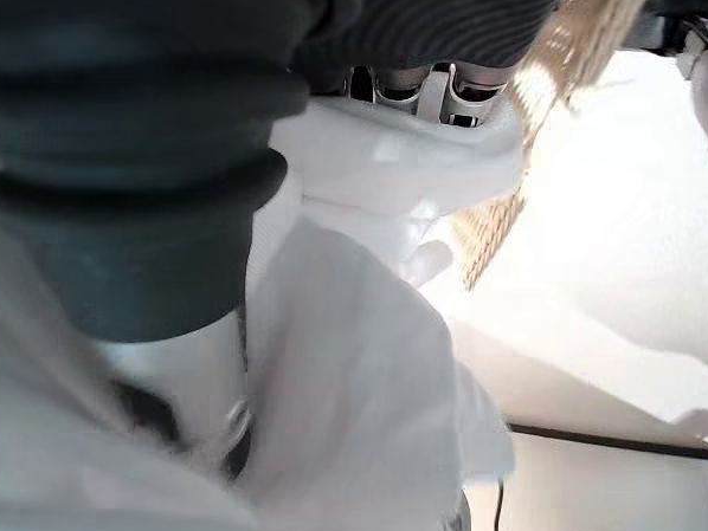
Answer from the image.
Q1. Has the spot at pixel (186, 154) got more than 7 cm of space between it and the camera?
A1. No.

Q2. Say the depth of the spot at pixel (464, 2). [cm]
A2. 7

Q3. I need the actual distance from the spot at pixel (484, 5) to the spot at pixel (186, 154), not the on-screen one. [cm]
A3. 6

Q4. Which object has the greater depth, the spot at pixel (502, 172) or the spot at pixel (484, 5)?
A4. spot at pixel (502, 172)

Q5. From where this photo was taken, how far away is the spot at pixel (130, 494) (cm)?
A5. 6

